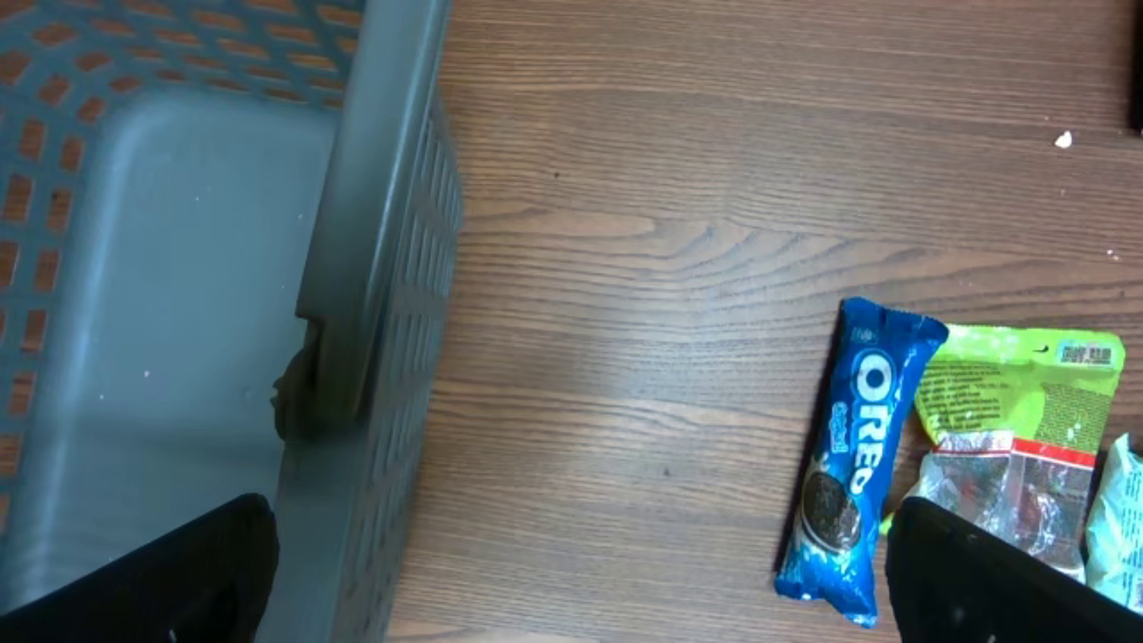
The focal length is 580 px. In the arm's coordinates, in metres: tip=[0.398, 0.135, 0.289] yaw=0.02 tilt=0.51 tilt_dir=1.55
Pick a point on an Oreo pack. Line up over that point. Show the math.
Oreo pack: pixel (861, 454)
Spot straight below the gripper: (563, 396)
Offset right in the picture ≈ 0.184 m
Offset up in the picture ≈ -0.033 m
Picture right, in the arm's axes = (cos(yaw), sin(yaw)) = (cos(0.02), sin(0.02)) = (1.000, 0.020)
Picture up, in the arm's axes = (-sin(yaw), cos(yaw)) = (-0.020, 1.000)
Move = offset right * picture right + offset up * picture up = 0.184 * (1.000, 0.020) + (-0.033) * (-0.020, 1.000) = (0.185, -0.029) m
Goal = tip + move = (0.398, 0.135) + (0.185, -0.029) = (0.583, 0.106) m
Length of the move = sqrt(0.185^2 + (-0.029)^2) = 0.187 m
Lined up before the move (within 0.02 m)? 0.187 >= 0.02, so no
